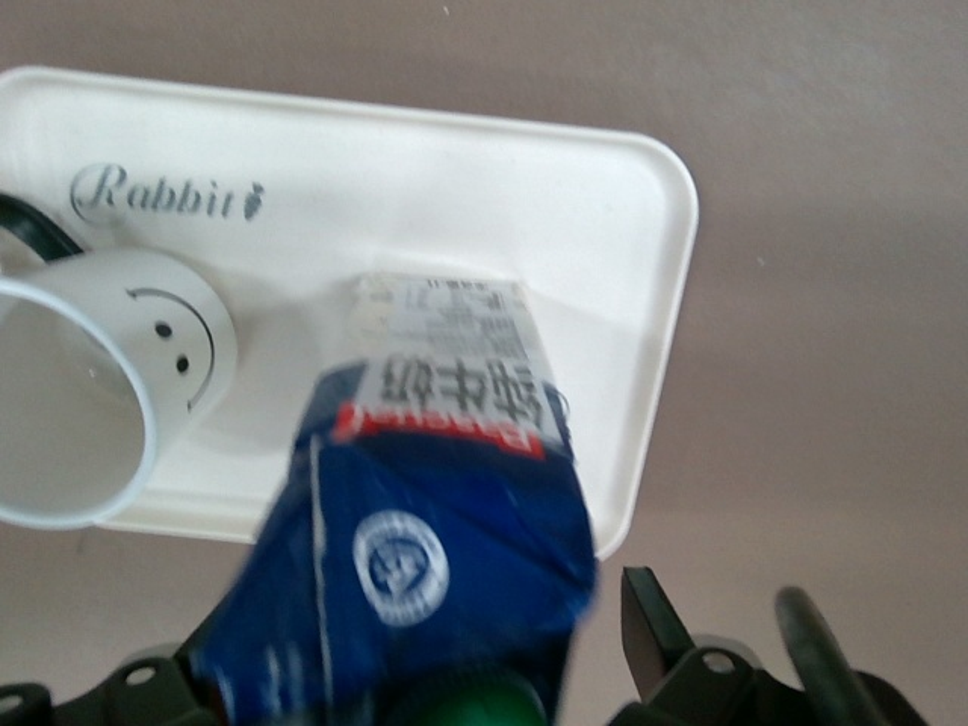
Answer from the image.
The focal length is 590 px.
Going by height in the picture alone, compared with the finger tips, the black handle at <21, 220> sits higher.
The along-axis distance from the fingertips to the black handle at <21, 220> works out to 8.7 centimeters.
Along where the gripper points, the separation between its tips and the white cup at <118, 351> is 3.6 centimeters.
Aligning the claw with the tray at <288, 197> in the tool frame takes 7.5 centimeters to the left and 12.2 centimeters up.
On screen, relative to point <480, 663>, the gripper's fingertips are higher.
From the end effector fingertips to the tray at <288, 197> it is 17.8 centimeters.
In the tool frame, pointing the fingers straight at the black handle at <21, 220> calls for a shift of 17.8 centimeters to the left and 11.0 centimeters up.
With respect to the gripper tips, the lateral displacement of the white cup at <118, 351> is 11.0 centimeters to the left.
